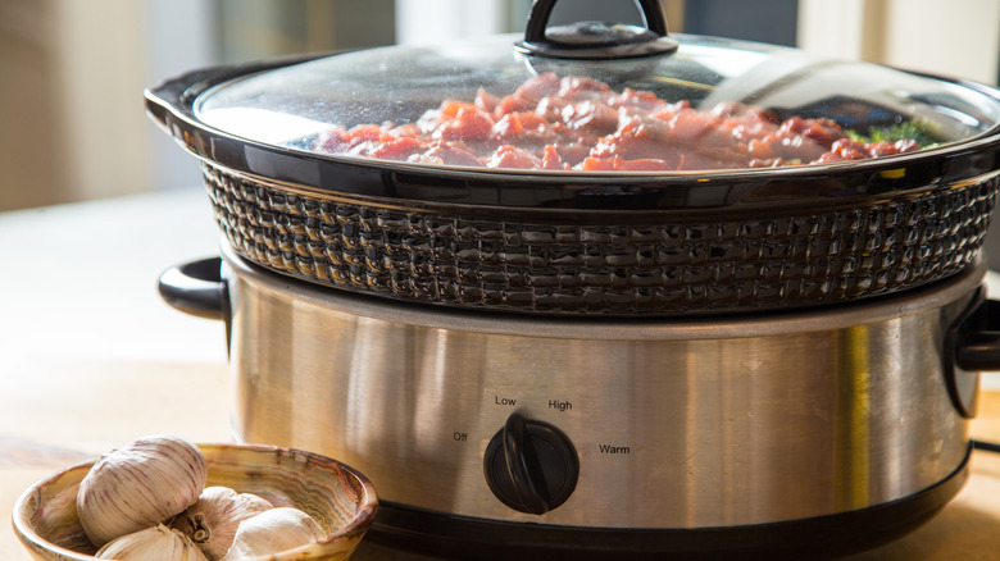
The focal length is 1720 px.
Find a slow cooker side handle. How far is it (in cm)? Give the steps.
Position in the image: (196, 288)
Endpoints: (160, 276), (228, 301)
Apparent size = √((228 − 160)² + (301 − 276)²) = 72 px
True size ≈ 3.8 cm
Depth = focal length × true size ÷ apparent size = 1720 × 3.8 ÷ 72 = 90.8 cm
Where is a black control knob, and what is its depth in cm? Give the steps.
Position in the image: (531, 465)
Endpoints: (503, 428), (560, 504)
Apparent size = √((560 − 503)² + (504 − 428)²) = 95 px
True size ≈ 4.1 cm
Depth = focal length × true size ÷ apparent size = 1720 × 4.1 ÷ 95 = 74.2 cm
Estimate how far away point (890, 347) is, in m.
0.757
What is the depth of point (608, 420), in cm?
73.8
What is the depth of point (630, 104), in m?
0.798
